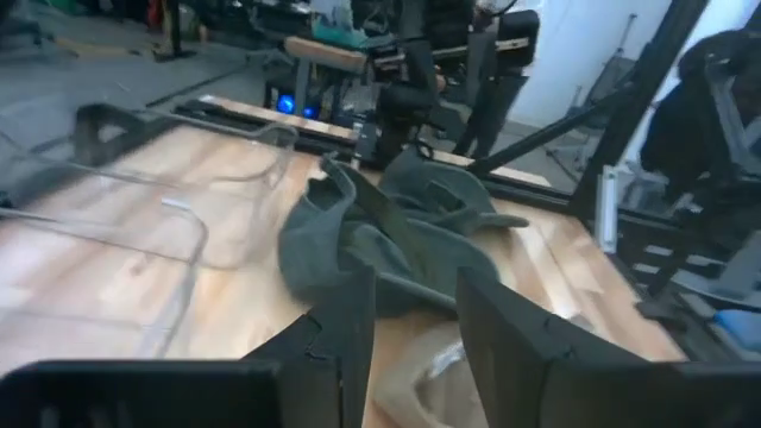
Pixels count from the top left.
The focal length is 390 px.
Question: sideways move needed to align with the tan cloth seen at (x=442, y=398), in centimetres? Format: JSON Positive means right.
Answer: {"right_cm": 3.3}

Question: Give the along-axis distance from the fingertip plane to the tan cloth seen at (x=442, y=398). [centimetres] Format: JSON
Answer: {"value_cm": 12.2}

